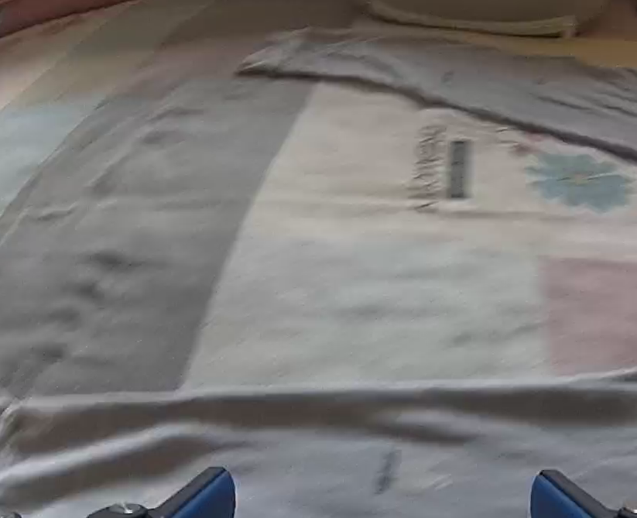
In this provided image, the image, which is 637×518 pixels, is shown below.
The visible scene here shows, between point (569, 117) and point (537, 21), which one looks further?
point (537, 21)

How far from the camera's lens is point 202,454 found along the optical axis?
238 mm

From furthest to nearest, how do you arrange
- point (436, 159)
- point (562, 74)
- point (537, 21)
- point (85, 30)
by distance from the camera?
point (85, 30)
point (537, 21)
point (562, 74)
point (436, 159)

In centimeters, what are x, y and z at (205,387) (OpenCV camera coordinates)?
(-5.4, 5.9, 26.6)

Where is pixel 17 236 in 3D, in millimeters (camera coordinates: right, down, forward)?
(-231, -24, 400)

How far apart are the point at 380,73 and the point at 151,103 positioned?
8.51 inches

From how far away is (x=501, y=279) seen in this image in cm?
29.2

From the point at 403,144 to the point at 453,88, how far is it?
9.8cm

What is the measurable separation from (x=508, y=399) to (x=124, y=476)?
17.4 cm

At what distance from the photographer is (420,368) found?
0.255 m

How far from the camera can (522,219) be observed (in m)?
0.328

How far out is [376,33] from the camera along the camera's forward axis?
1.850ft

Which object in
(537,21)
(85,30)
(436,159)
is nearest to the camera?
(436,159)

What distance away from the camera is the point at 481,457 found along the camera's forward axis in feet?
0.707

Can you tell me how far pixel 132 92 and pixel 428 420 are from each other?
1.546ft

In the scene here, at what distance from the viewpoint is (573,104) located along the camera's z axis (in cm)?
42.9

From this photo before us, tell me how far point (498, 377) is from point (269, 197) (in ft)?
0.632

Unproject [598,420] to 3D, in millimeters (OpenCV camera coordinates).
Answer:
(118, 66, 217)

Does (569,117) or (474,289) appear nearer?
(474,289)

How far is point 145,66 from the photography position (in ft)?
2.000

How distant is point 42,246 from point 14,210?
80 mm

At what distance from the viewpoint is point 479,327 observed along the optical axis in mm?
269

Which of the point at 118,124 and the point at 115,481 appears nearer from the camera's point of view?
the point at 115,481
